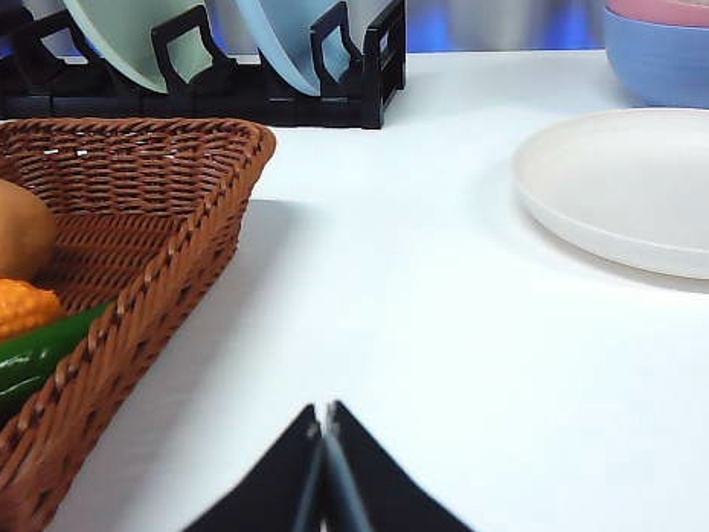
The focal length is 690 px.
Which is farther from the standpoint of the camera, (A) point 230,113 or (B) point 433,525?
(A) point 230,113

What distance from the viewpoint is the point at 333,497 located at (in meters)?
0.108

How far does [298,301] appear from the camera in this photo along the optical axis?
1.163ft

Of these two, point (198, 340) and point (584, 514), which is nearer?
point (584, 514)

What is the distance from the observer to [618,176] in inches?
17.49

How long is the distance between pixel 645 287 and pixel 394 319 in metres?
0.126

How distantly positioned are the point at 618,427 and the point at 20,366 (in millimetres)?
231

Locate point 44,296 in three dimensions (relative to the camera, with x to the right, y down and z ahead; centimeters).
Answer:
(-13.4, 1.3, 29.3)

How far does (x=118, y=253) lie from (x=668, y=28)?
1.277 ft

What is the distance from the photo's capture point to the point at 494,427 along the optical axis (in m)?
0.271

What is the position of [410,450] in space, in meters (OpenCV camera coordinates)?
(0.022, 0.071, 0.263)

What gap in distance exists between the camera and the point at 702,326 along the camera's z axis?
12.54 inches

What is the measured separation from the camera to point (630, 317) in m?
0.327

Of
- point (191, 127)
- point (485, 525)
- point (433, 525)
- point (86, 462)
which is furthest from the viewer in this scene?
point (191, 127)

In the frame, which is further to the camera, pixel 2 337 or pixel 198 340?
pixel 198 340

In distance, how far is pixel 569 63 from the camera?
68.2 centimetres

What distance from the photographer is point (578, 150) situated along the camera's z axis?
1.517 ft

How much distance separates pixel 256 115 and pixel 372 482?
1.694 ft

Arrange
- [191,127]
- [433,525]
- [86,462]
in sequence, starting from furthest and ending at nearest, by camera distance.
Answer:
[191,127] → [86,462] → [433,525]

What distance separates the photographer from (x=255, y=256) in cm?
39.6

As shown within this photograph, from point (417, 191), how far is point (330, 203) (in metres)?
0.059

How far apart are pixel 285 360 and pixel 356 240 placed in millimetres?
116

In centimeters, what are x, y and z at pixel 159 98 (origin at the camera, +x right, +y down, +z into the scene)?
(-16.7, -14.4, 58.8)
